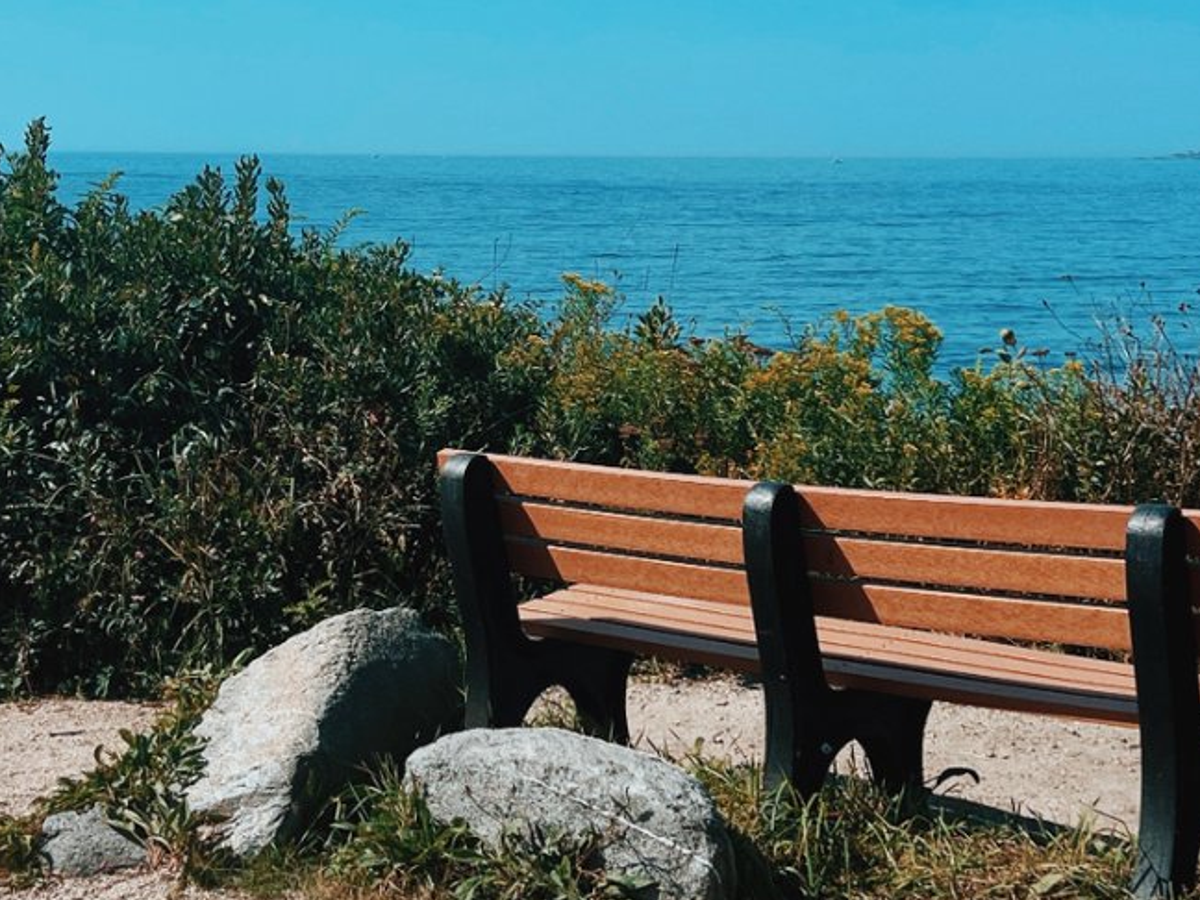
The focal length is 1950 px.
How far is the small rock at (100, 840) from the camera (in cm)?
535.2
